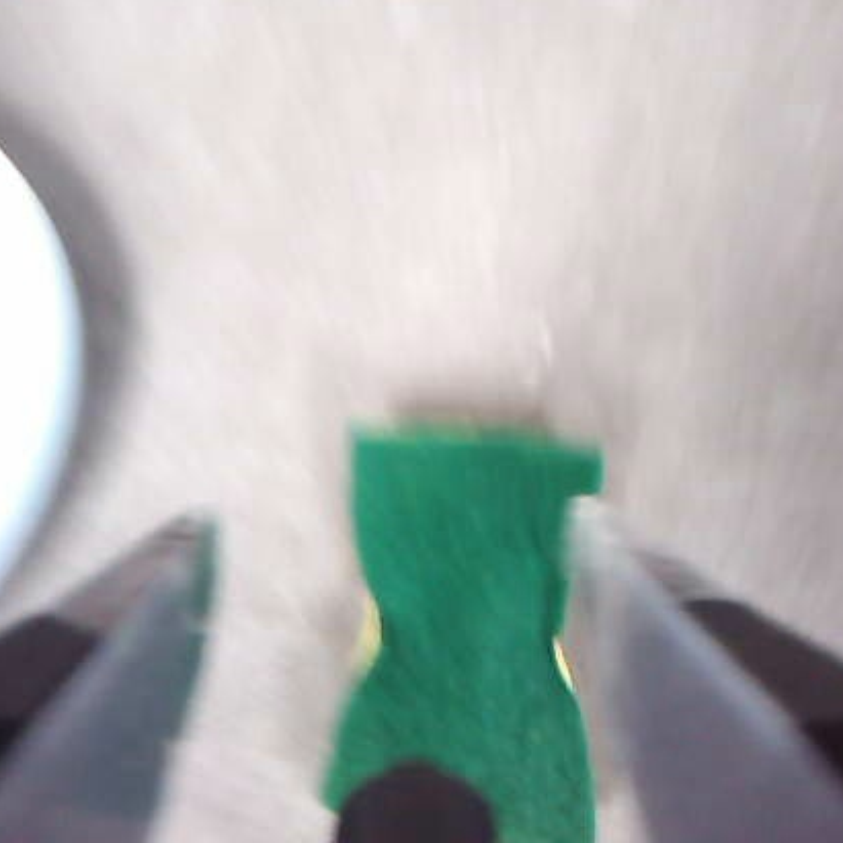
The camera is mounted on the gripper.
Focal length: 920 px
> What's the left-right and up-down distance between where the gripper is pointing and the sponge?
right: 0.6 inches, down: 3.4 inches
> Estimate how much forward motion is left before the fingertips draw even with the sponge.
2.5 inches
